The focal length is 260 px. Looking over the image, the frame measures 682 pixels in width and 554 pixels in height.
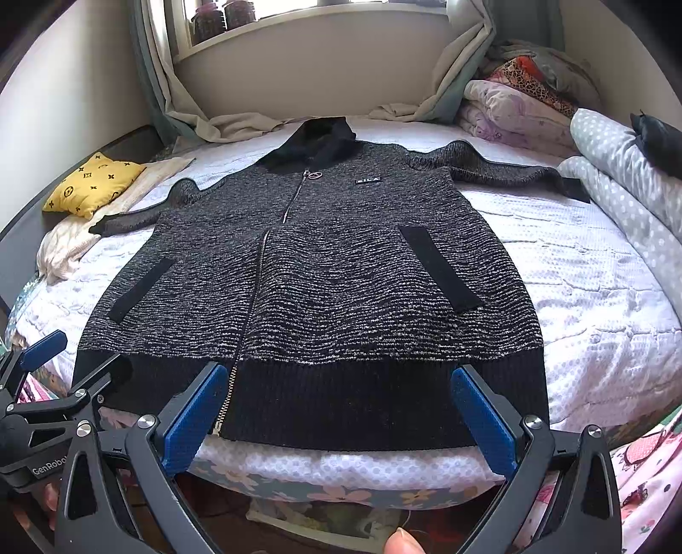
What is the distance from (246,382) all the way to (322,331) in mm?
71

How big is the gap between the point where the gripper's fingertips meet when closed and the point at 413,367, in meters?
0.063

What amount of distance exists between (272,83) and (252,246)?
1023 millimetres

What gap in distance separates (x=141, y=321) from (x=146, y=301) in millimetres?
29

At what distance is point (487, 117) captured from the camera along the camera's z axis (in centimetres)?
56.3

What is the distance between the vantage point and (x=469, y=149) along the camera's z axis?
0.426m

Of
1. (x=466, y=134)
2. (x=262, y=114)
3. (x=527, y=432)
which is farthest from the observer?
(x=262, y=114)

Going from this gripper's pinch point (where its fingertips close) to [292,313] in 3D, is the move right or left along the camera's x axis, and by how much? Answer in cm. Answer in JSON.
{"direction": "left", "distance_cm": 3.8}

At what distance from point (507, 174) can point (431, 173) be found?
0.678ft

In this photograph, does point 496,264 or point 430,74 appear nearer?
point 496,264

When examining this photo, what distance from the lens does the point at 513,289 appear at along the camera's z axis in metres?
0.190

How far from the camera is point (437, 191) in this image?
0.331 m

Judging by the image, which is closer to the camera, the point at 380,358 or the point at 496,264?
the point at 380,358

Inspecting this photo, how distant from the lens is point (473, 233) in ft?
0.834

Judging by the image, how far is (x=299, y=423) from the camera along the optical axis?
15.7 centimetres

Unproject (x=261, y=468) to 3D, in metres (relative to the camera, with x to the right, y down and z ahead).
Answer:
(-0.051, 0.120, 0.145)

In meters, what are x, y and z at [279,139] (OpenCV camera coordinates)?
(-0.197, -0.519, 0.776)

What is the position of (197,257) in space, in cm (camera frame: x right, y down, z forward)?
(-18.4, -4.5, 31.1)

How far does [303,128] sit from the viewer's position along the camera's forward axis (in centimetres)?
65.7

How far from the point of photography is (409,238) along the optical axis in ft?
0.842

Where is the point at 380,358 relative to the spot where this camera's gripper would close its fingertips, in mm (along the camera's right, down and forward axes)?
(28, 9, 43)

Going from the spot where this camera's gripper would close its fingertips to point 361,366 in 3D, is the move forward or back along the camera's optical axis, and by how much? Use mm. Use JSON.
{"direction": "forward", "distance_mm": 43}

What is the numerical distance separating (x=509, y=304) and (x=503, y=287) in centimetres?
1.7

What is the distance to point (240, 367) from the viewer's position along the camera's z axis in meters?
0.191

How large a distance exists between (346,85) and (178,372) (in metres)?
1.139

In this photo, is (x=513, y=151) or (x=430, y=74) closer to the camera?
(x=513, y=151)

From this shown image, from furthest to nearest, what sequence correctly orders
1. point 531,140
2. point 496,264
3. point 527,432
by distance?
1. point 531,140
2. point 496,264
3. point 527,432
